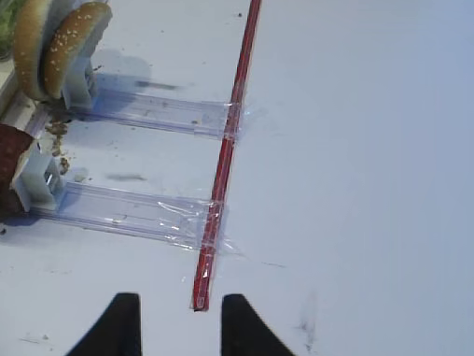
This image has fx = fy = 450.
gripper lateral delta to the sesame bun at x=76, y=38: left 7 centimetres
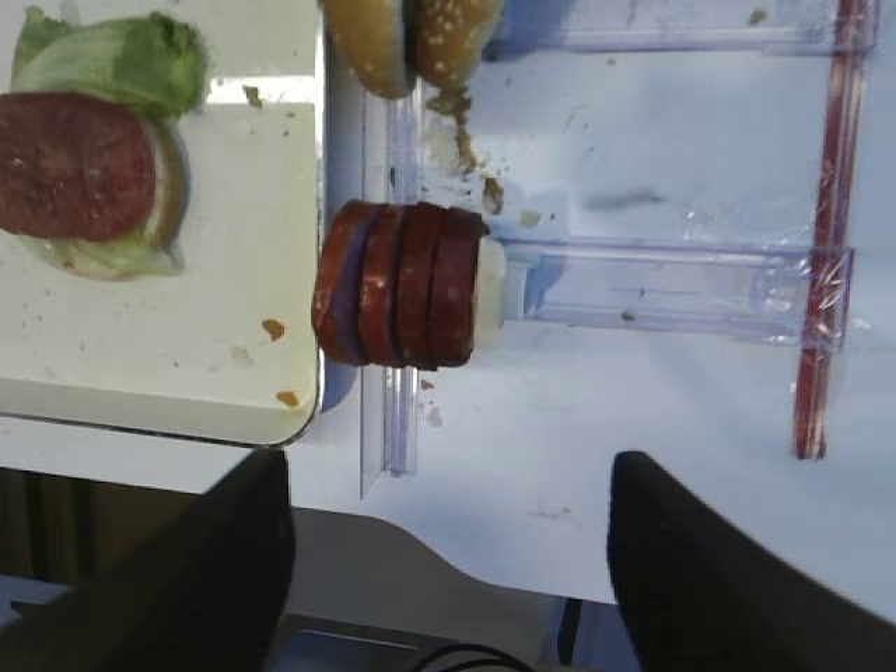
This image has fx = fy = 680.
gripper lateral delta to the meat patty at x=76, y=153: left 15 centimetres
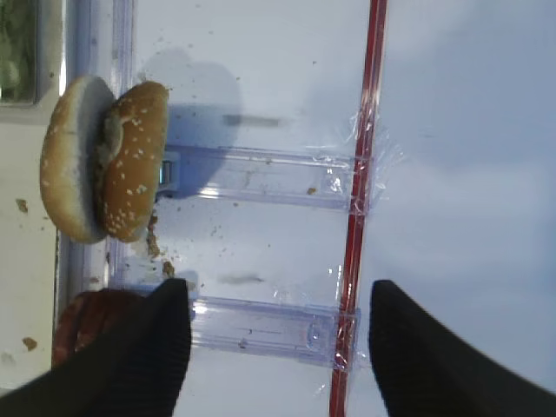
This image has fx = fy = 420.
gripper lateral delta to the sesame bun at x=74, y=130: left 9 centimetres
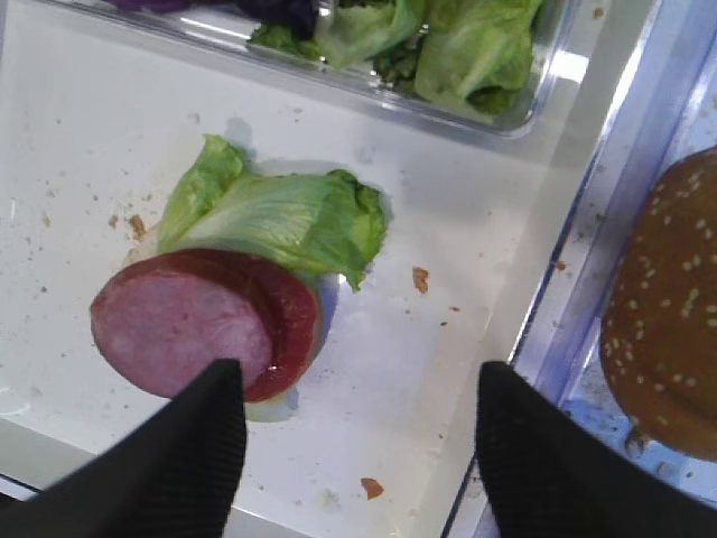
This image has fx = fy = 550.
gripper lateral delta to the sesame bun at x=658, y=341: right 8 centimetres
